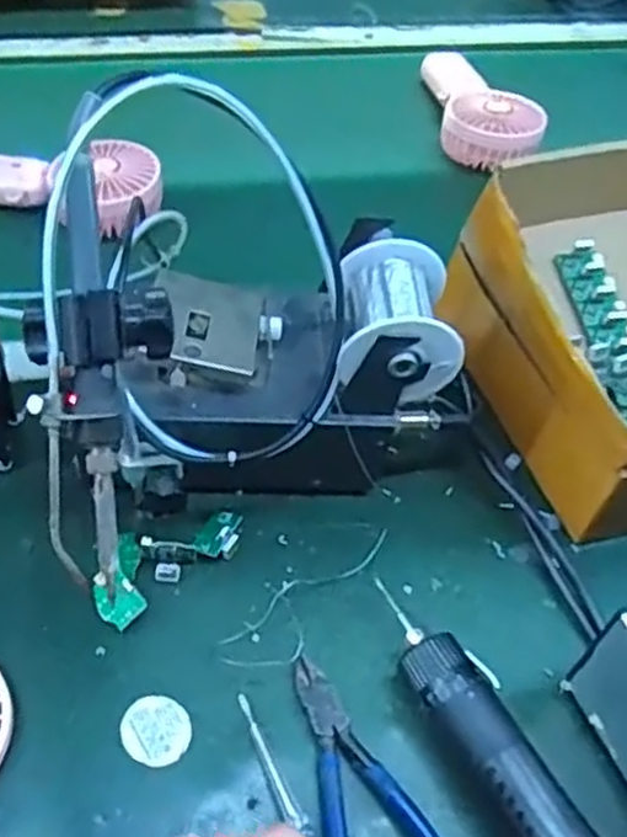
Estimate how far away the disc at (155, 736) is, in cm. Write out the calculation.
Endpoints: (154, 694), (154, 768)
True size ≈ 3.7 cm
Apparent size = 768 - 694 = 74 px
Focal length ≈ 840 px
Depth = focal length · true size / apparent size = 840 · 3.7 / 74 = 42.0 cm
